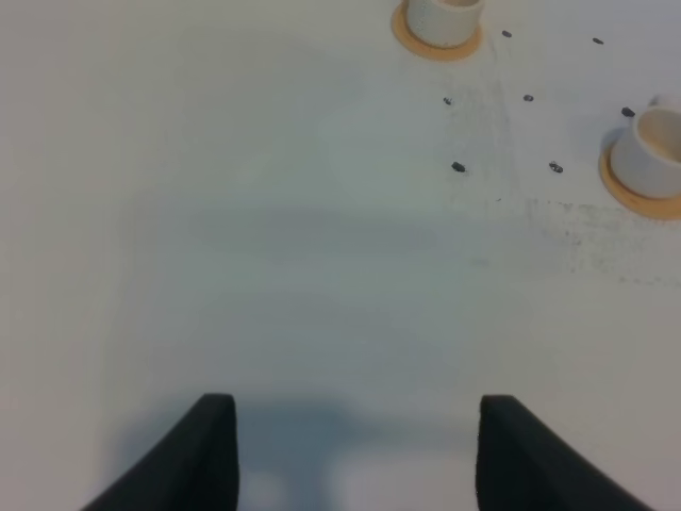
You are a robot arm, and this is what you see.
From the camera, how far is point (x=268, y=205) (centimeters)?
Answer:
Measured from the camera, point (x=268, y=205) is 38.1cm away.
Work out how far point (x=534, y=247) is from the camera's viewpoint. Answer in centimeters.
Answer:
Point (x=534, y=247) appears at a camera distance of 39.0cm.
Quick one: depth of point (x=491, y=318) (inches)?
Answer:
The camera sees point (x=491, y=318) at a depth of 14.1in.
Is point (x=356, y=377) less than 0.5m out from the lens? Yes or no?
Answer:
Yes.
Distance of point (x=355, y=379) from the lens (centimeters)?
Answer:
Point (x=355, y=379) sits 32.7cm from the camera.
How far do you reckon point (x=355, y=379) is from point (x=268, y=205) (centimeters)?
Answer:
Between point (x=355, y=379) and point (x=268, y=205), the distance is 11.8cm.
